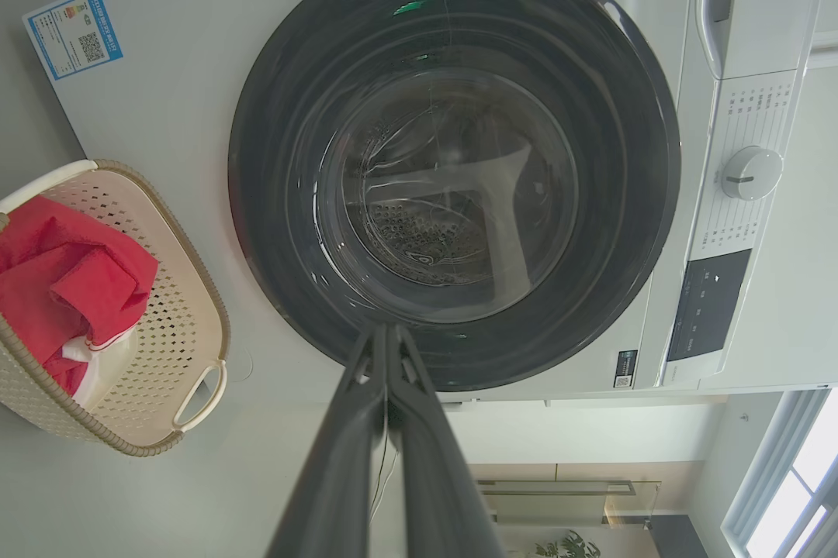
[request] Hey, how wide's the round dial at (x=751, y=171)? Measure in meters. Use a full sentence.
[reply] The width of the round dial at (x=751, y=171) is 0.049 m.
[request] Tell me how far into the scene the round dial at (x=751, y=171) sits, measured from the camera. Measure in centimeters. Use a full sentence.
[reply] The estimated depth of the round dial at (x=751, y=171) from the camera is 35.2 cm.
